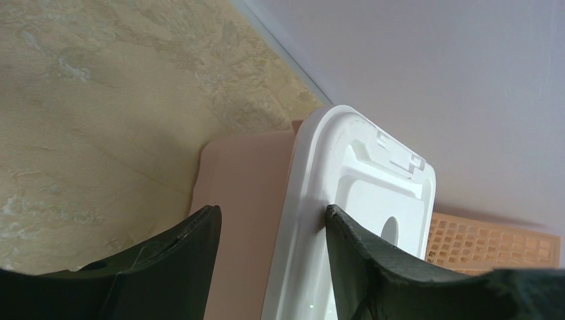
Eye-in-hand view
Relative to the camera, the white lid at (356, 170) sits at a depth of 0.171 m.
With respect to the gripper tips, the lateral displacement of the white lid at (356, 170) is 0.049 m to the right.
